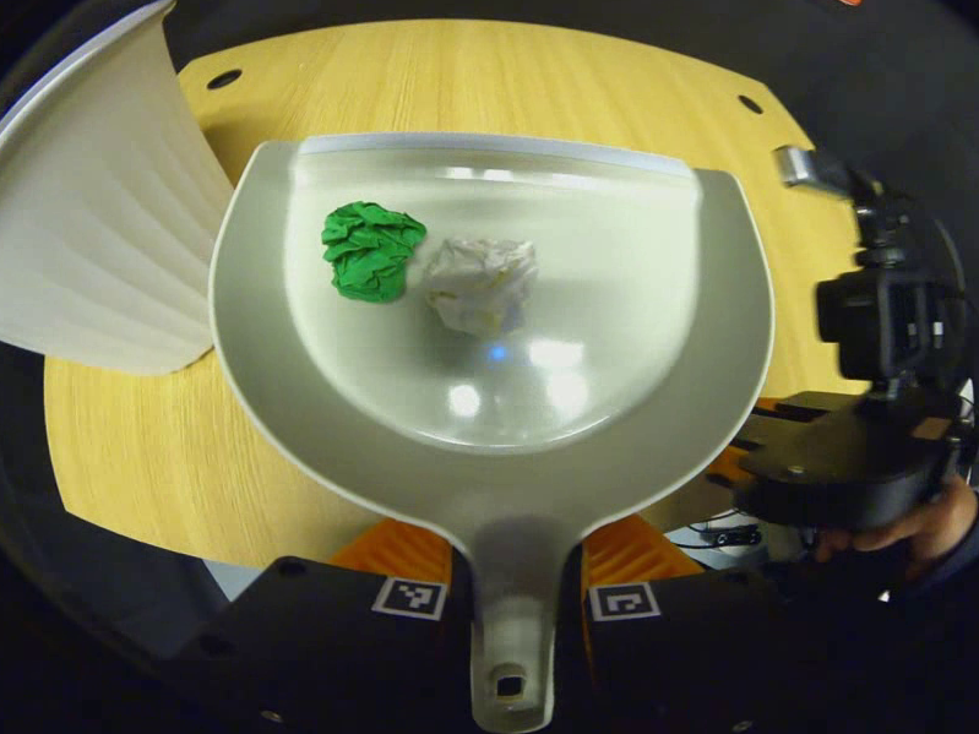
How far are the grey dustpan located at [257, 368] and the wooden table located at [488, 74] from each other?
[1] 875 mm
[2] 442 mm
2
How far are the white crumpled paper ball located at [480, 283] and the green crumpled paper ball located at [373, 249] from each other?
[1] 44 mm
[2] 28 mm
1
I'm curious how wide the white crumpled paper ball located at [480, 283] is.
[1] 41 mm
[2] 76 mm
1
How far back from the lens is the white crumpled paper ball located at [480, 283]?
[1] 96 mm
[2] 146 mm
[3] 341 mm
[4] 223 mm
2
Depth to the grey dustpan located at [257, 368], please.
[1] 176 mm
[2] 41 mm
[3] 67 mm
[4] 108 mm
4
